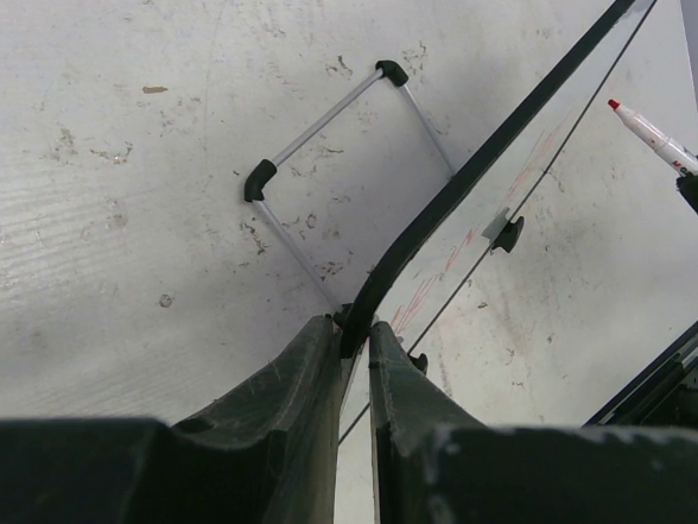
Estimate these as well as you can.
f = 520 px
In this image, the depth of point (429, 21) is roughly 39.2 centimeters.
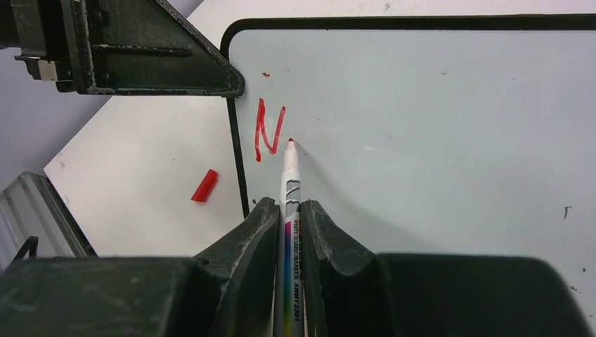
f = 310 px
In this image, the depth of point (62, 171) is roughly 45.5 centimeters.
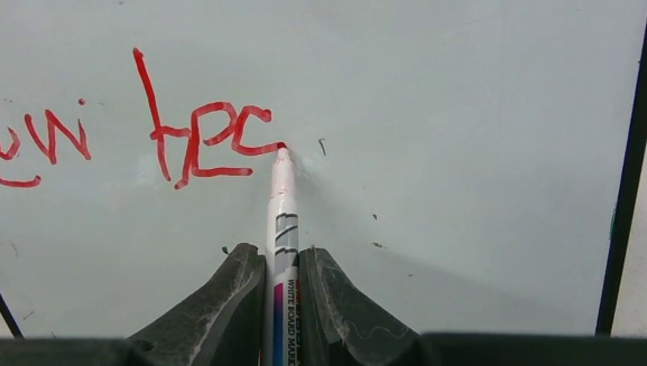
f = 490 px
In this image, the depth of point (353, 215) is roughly 20.0 centimeters.
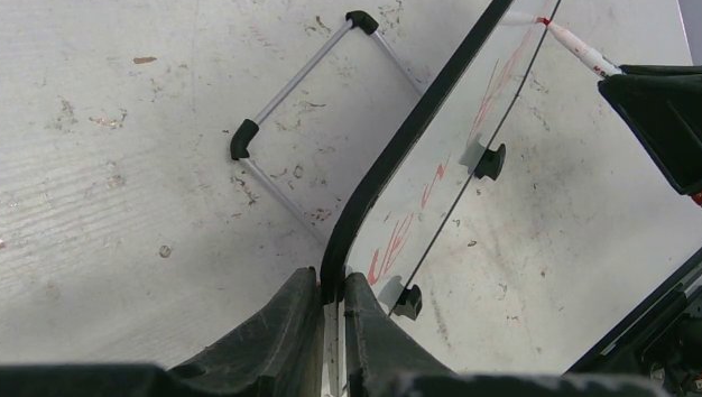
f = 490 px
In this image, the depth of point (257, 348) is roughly 8.4 centimeters.
